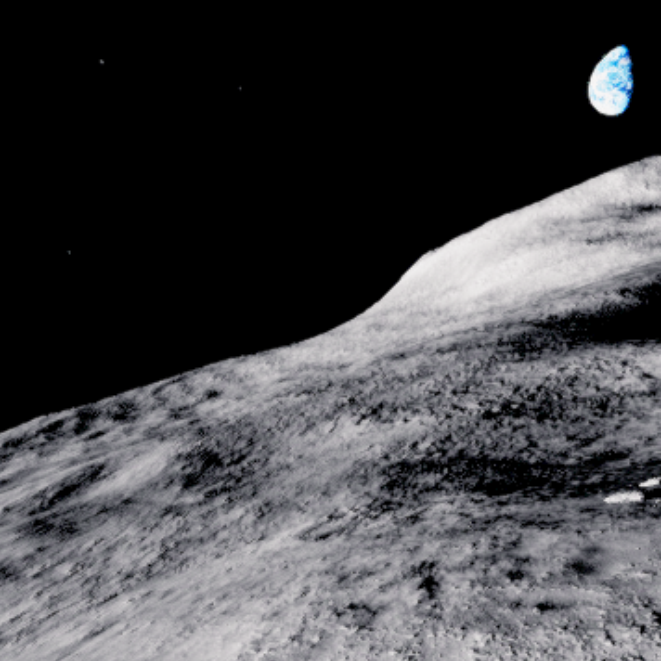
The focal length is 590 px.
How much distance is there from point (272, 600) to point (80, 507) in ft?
165

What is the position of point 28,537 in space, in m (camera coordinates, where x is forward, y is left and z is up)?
(44.24, 24.32, -16.94)

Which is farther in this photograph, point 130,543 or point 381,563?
point 130,543

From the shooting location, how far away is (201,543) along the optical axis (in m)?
27.6

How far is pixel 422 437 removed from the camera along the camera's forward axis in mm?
44223

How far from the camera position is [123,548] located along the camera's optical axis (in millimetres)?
31990

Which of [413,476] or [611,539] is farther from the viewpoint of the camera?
[413,476]

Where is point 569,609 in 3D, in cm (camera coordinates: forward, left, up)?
(553, -222, -267)

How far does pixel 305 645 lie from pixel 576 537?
13.6 ft

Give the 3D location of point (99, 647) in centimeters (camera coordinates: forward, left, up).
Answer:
(1205, 512, -709)

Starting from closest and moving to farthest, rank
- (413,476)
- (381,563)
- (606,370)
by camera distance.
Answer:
(381,563), (413,476), (606,370)

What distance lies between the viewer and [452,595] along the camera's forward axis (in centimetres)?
703

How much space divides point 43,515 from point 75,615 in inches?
1664

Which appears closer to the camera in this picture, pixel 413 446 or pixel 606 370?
pixel 413 446

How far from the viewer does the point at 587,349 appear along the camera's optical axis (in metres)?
64.6

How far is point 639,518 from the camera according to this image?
8.55 meters

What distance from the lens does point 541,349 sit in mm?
73037

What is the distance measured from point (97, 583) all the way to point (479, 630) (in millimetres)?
24145

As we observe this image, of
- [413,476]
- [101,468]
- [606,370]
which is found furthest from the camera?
[101,468]

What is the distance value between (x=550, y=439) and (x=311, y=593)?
1051 inches

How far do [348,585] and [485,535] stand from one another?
267 cm

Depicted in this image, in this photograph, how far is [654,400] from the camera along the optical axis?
37859 millimetres

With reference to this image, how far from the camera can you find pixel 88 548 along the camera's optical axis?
34.8m
